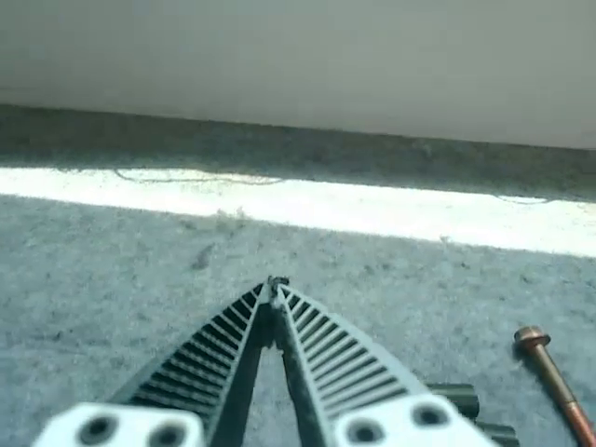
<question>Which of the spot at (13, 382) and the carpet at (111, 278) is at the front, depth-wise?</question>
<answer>The nearer to the camera, of the spot at (13, 382) and the carpet at (111, 278), is the spot at (13, 382).</answer>
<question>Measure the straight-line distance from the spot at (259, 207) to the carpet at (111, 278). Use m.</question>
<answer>Measured point to point, the spot at (259, 207) and the carpet at (111, 278) are 0.128 m apart.</answer>
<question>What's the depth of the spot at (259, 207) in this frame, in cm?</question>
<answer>Relative to the camera, the spot at (259, 207) sits at a depth of 35.7 cm.</answer>
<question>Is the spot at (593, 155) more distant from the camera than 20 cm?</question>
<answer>yes</answer>
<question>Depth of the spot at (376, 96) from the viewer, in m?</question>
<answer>The camera sees the spot at (376, 96) at a depth of 0.453 m.</answer>
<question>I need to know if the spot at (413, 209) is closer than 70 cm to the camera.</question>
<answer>yes</answer>
